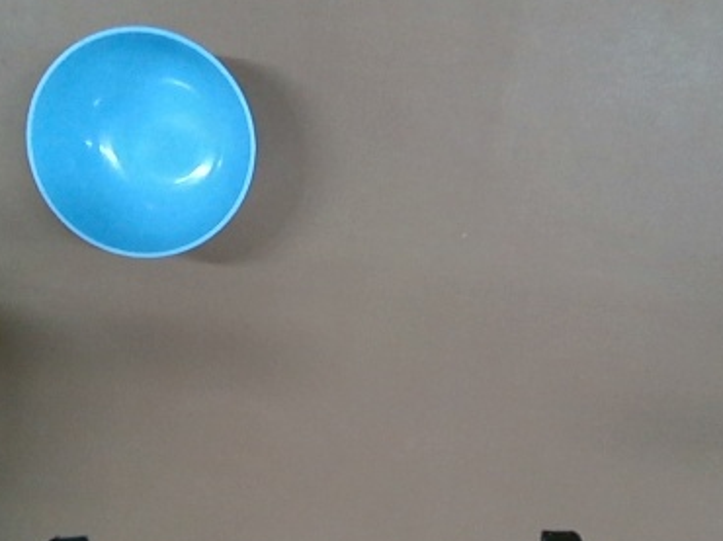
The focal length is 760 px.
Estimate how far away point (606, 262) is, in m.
0.51
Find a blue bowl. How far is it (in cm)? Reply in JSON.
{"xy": [141, 141], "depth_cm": 48.5}
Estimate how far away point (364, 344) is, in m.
0.52
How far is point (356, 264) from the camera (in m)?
0.51
